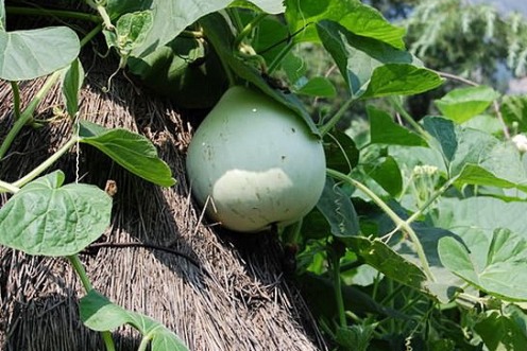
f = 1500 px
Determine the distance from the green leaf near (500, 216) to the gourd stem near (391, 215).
0.51m
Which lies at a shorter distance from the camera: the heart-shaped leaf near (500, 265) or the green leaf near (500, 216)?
The heart-shaped leaf
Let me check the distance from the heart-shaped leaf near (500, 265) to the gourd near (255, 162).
0.38m
